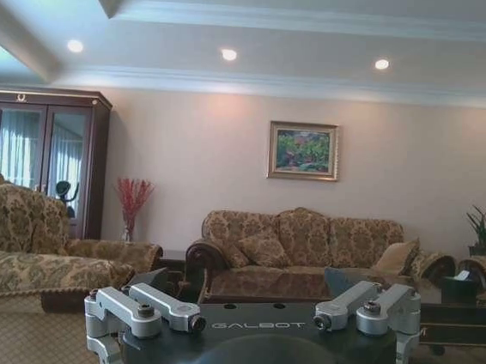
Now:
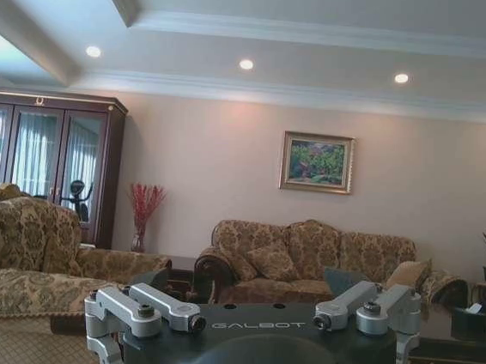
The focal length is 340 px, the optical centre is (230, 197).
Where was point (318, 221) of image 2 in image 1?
[307, 208]
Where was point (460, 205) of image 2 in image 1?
[444, 187]
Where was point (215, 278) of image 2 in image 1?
[206, 266]
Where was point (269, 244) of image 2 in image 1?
[259, 232]
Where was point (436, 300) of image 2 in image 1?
[425, 276]
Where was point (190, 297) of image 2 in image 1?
[182, 287]
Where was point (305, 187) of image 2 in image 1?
[292, 176]
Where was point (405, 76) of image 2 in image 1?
[386, 62]
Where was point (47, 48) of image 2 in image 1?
[27, 43]
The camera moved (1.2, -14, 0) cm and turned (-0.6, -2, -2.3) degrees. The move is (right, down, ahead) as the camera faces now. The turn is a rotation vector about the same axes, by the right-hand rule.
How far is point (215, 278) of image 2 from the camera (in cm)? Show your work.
Match in image 1: (206, 266)
Lens distortion: small
With the camera's turn undone = (206, 266) rotated by (0.6, 2, 2.3) degrees = (215, 261)
Disparity in y = 261 - 278 = -17 px
Pixels from centre = 261 - 197 = 64 px
Depth = (focal length * move down - pixels from centre * move ahead) / disparity = (340 * (-14) - 64 * 0) / (-17) = (-4760 - 0) / (-17) = -4760 / (-17) = 280.0 cm
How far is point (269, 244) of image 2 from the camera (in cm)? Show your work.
Match in image 1: (259, 232)
Lens distortion: small
With the camera's turn undone = (259, 232) rotated by (0.6, 2, 2.3) degrees = (270, 230)
Disparity in y = 230 - 244 = -14 px
Pixels from centre = 230 - 197 = 33 px
Depth = (focal length * move down - pixels from centre * move ahead) / disparity = (340 * (-14) - 33 * 0) / (-14) = (-4760 - 0) / (-14) = -4760 / (-14) = 340.0 cm
